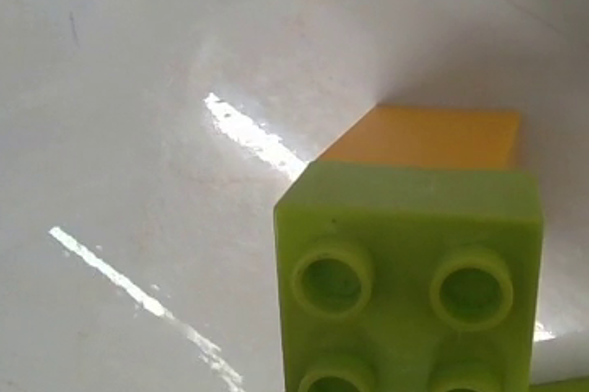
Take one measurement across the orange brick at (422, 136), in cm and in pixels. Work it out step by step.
Real size ~ 3.2 cm
Opposite edges: (343, 133), (517, 141)
Apparent size = sqrt((517 - 343)**2 + (141 - 133)**2) = 174 px
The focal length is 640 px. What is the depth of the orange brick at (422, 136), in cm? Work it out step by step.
Depth = focal length * real size / apparent size = 640 * 3.2 / 174 = 11.8 cm
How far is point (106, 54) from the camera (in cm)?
15.3
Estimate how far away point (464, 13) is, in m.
0.13
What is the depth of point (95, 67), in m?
0.15
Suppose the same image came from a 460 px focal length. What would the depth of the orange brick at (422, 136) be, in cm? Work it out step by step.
Depth = focal length * real size / apparent size = 460 * 3.2 / 174 = 8.5 cm
